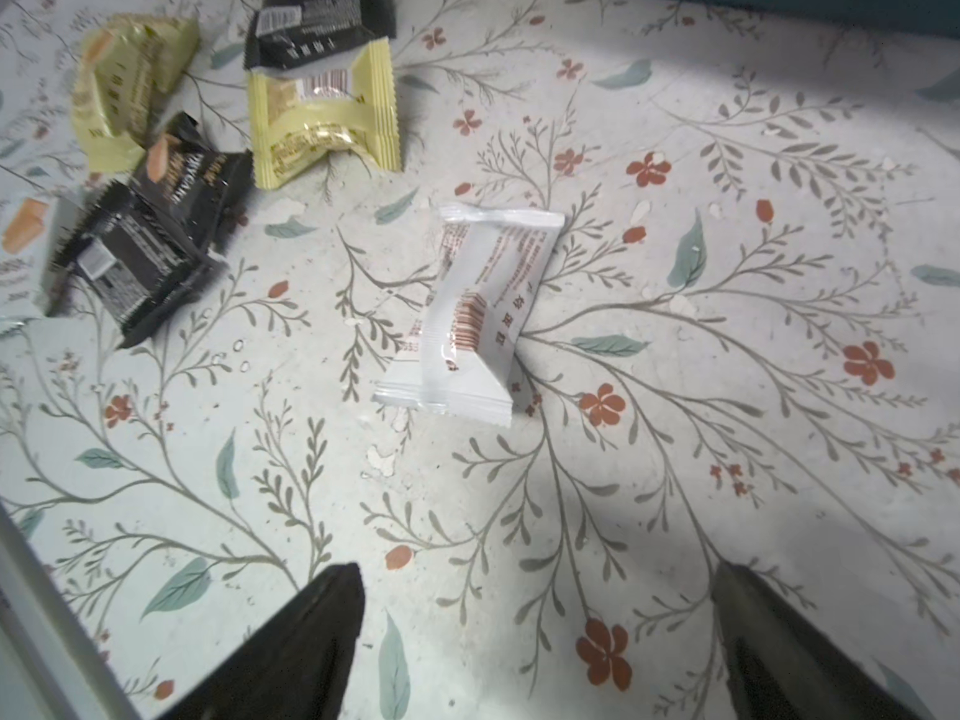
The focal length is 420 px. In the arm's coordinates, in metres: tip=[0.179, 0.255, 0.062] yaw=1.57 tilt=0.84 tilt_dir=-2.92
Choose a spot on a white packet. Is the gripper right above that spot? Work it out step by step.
White packet: at (448, 370)
Going straight down, the gripper lands at: (573, 567)
Gap right in the picture ≈ -0.039 m
Gap up in the picture ≈ 0.061 m
Picture right, in the arm's axes = (cos(yaw), sin(yaw)) = (cos(1.57), sin(1.57)) = (0.001, 1.000)
Picture up, in the arm's axes = (-sin(yaw), cos(yaw)) = (-1.000, 0.001)
Move = gap right × picture right + gap up × picture up = -0.039 × (0.001, 1.000) + 0.061 × (-1.000, 0.001) = (-0.061, -0.039) m
New position = tip + move = (0.179, 0.255) + (-0.061, -0.039) = (0.118, 0.216) m
Length of the move = √((-0.061)² + (-0.039)²) = 0.072 m
Lined up (within 0.02 m)? 0.072 ≥ 0.02, so no
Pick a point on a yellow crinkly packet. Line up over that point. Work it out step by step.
Yellow crinkly packet: at (315, 115)
Going straight down, the gripper lands at: (573, 567)
Gap right in the picture ≈ -0.109 m
Gap up in the picture ≈ 0.176 m
Picture right, in the arm's axes = (cos(yaw), sin(yaw)) = (cos(1.57), sin(1.57)) = (0.001, 1.000)
Picture up, in the arm's axes = (-sin(yaw), cos(yaw)) = (-1.000, 0.001)
Move = gap right × picture right + gap up × picture up = -0.109 × (0.001, 1.000) + 0.176 × (-1.000, 0.001) = (-0.176, -0.109) m
New position = tip + move = (0.179, 0.255) + (-0.176, -0.109) = (0.003, 0.146) m
Length of the move = √((-0.176)² + (-0.109)²) = 0.207 m
Lined up already (within 0.02 m)? 0.207 ≥ 0.02, so no
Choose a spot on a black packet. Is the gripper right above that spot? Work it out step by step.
Black packet: at (307, 24)
Going straight down, the gripper lands at: (573, 567)
Gap right in the picture ≈ -0.140 m
Gap up in the picture ≈ 0.257 m
Picture right, in the arm's axes = (cos(yaw), sin(yaw)) = (cos(1.57), sin(1.57)) = (0.001, 1.000)
Picture up, in the arm's axes = (-sin(yaw), cos(yaw)) = (-1.000, 0.001)
Move = gap right × picture right + gap up × picture up = -0.140 × (0.001, 1.000) + 0.257 × (-1.000, 0.001) = (-0.257, -0.140) m
New position = tip + move = (0.179, 0.255) + (-0.257, -0.140) = (-0.078, 0.115) m
Length of the move = √((-0.257)² + (-0.140)²) = 0.293 m
Lined up (within 0.02 m)? 0.293 ≥ 0.02, so no
